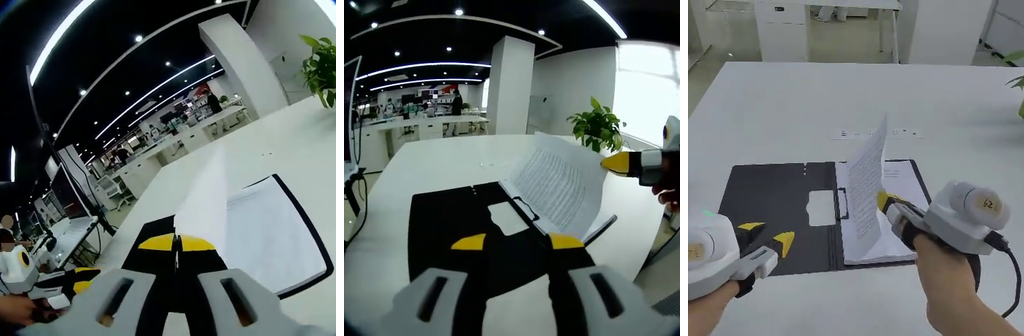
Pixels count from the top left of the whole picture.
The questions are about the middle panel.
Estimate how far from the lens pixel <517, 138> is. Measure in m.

1.095m

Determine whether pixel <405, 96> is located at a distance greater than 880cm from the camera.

No

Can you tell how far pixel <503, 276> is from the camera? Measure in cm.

18.8cm

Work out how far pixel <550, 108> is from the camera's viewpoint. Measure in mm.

3146mm

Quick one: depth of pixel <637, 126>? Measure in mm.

1615mm

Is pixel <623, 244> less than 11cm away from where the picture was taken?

No

